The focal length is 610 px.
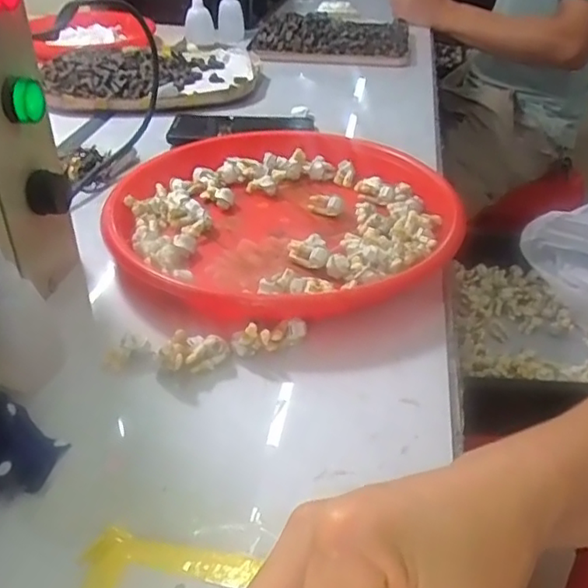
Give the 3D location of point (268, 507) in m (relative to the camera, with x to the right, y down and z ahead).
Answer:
(-0.013, 0.110, 0.318)

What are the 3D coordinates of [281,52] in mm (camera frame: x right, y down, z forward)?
(-19, -386, 982)

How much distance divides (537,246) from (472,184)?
1.445ft

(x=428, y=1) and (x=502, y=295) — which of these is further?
(x=428, y=1)

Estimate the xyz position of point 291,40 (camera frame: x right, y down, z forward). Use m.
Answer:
(-0.004, -0.415, 1.004)

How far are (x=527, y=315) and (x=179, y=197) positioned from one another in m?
0.524

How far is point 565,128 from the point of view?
124.7 centimetres

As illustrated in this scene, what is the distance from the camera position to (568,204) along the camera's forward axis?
4.247ft

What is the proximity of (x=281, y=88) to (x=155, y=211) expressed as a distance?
422 millimetres

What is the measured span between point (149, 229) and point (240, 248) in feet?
0.253

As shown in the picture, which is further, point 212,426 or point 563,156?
point 563,156

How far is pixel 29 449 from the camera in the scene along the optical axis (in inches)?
13.06

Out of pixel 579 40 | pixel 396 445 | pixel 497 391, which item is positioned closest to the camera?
pixel 396 445

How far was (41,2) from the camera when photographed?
1151mm

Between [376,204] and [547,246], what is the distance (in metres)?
0.363

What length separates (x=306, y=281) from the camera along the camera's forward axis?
0.449 m

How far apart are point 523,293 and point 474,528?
2.362ft

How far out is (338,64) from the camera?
956 mm

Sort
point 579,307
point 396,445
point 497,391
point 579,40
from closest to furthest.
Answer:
point 396,445 → point 497,391 → point 579,307 → point 579,40

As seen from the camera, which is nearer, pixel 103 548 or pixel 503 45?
pixel 103 548

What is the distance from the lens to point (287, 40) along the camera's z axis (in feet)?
3.307

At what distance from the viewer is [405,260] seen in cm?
45.2

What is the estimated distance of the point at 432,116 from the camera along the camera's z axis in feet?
2.656
